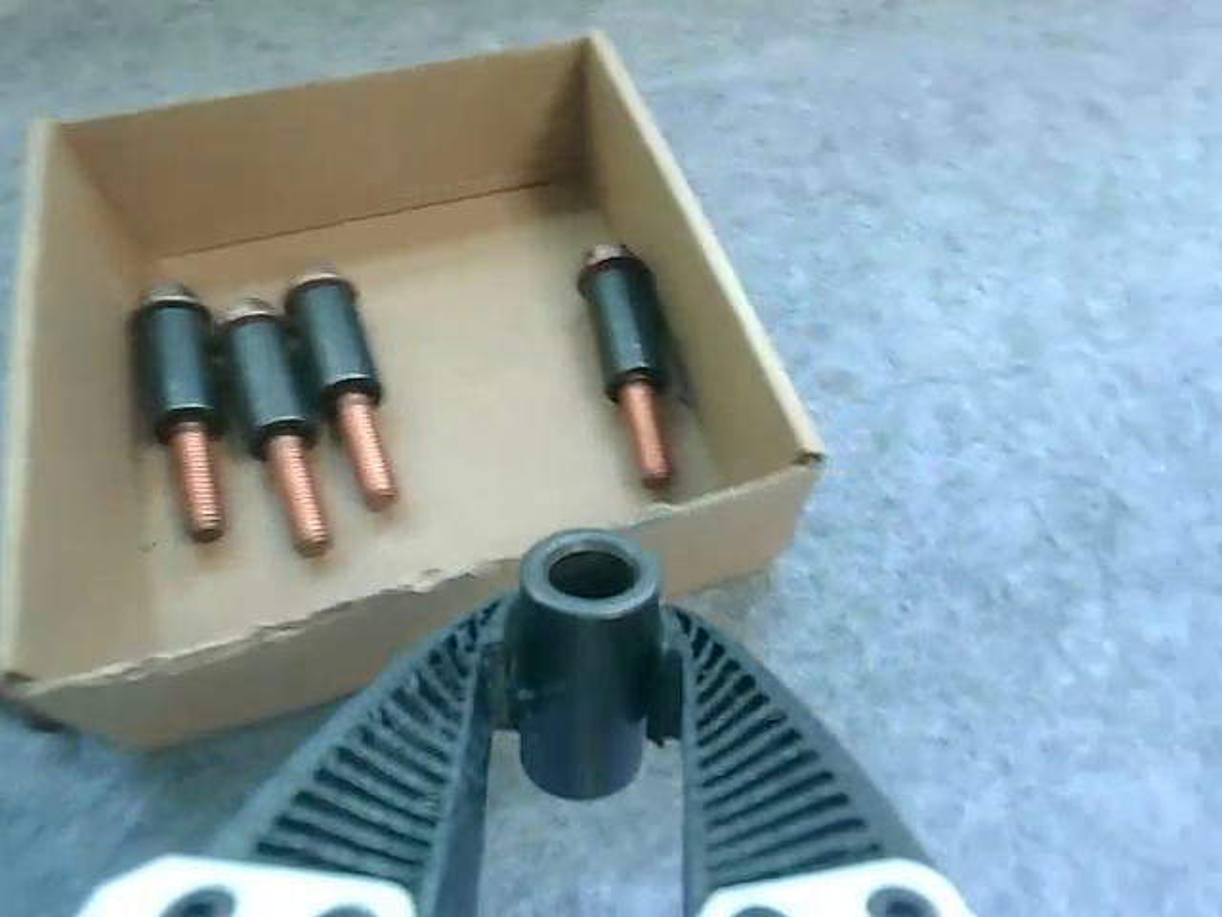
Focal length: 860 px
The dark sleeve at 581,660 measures 2.0 cm across.
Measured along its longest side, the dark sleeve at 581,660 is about 4.0 cm.
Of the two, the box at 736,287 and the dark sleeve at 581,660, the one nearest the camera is the dark sleeve.
